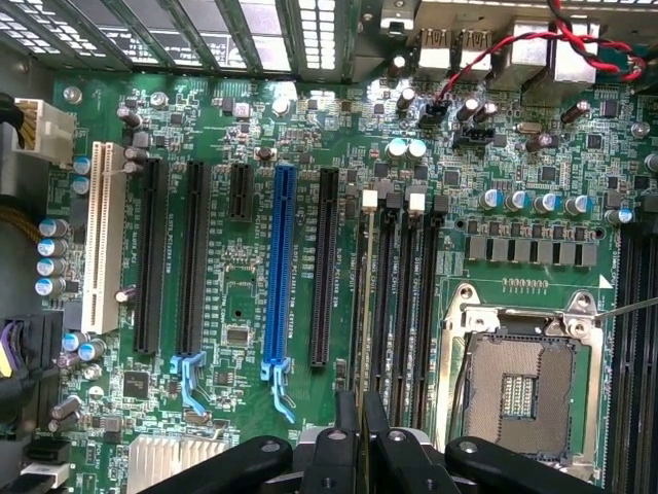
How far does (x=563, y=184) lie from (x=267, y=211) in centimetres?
14.3

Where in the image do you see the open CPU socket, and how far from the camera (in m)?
(518, 385), 0.191 m

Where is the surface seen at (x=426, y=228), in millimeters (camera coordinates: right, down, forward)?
(46, -11, 190)

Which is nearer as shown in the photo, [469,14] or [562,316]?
[469,14]

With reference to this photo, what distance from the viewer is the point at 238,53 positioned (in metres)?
0.177

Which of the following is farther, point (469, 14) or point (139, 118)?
point (139, 118)

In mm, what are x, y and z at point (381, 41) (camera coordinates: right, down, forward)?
(24, -94, 180)

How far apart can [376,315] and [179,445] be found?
4.38 inches

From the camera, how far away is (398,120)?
19.4 cm

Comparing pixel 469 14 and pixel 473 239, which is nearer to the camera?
pixel 469 14

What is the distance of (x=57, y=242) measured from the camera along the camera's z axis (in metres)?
0.188

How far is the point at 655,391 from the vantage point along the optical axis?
0.190 m

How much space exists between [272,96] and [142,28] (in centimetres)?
6.1

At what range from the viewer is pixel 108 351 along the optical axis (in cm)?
19.4

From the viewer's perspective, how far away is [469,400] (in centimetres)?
19.2

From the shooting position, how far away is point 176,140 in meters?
0.194

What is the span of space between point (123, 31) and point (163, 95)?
0.034 m

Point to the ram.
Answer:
(366,297)

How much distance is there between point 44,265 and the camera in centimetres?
18.6
